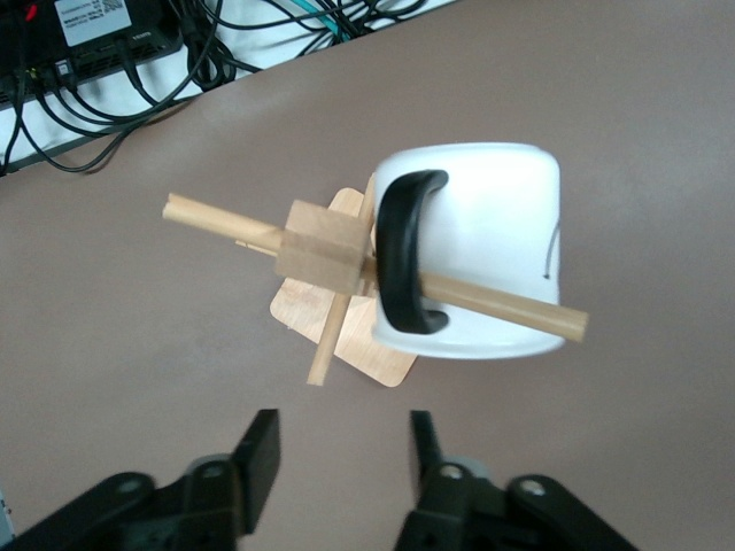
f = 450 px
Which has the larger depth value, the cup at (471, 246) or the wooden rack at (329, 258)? I'd go with the cup.
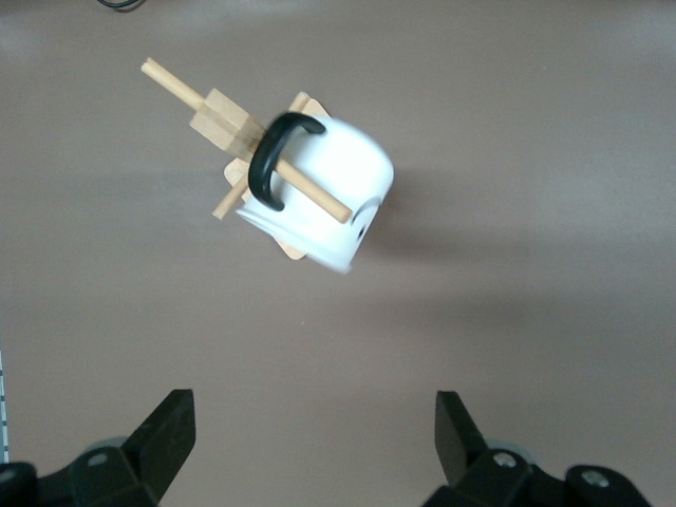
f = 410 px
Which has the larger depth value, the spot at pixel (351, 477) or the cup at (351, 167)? I'd go with the spot at pixel (351, 477).
